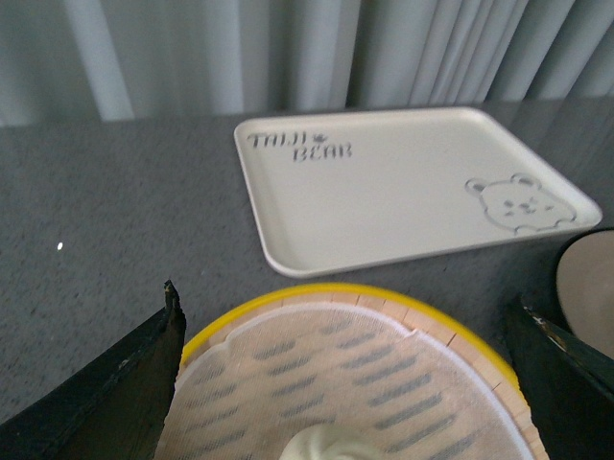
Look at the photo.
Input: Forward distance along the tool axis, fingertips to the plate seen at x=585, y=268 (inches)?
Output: 7.3 in.
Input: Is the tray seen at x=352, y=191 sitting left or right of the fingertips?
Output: Right.
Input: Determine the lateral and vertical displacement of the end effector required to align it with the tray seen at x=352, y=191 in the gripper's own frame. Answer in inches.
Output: 1.7 in right, then 4.1 in down.
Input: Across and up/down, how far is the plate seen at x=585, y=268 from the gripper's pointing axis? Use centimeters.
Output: 22.6 cm right, then 11.4 cm down.
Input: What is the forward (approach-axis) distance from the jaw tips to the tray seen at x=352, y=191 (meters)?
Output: 0.326 m.
